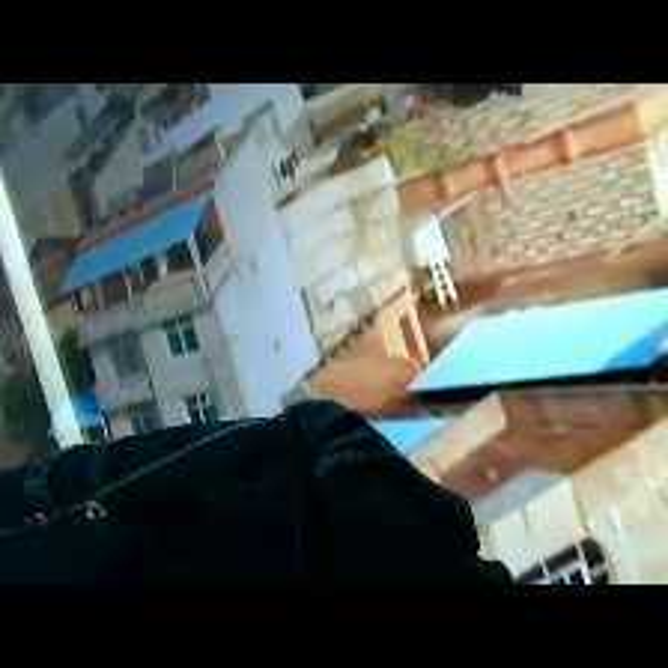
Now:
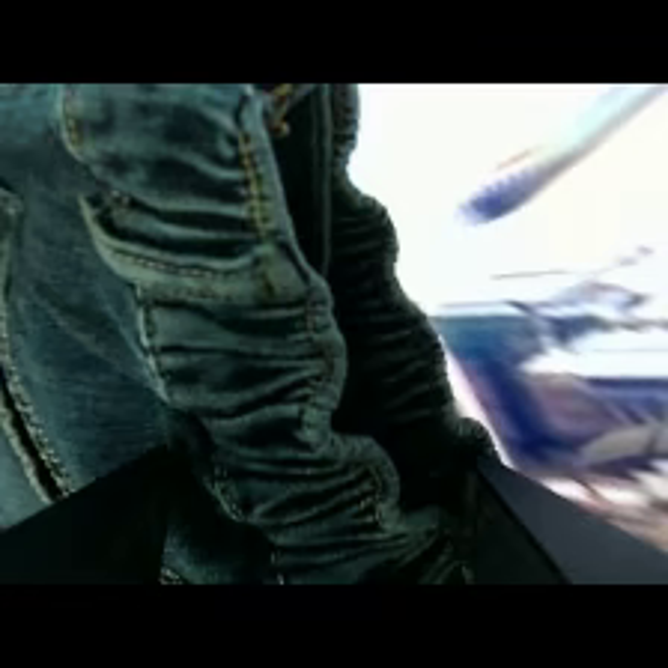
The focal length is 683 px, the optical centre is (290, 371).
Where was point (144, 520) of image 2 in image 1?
on the gripper
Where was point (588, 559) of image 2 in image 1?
on the gripper
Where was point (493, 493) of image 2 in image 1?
on the gripper
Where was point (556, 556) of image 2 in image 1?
on the gripper
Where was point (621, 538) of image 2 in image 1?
on the gripper
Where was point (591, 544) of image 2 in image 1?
on the gripper
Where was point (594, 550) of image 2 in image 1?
on the gripper
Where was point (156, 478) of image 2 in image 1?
on the gripper
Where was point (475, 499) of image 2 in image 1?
on the gripper
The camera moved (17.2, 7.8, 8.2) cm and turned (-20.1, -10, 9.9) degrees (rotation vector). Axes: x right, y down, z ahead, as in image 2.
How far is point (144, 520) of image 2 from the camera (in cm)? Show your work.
In image 1: it moves with the camera, so can't triangulate
Depth ~ 14.0 cm
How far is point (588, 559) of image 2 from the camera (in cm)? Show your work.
In image 1: it moves with the camera, so can't triangulate
Depth ~ 10.7 cm
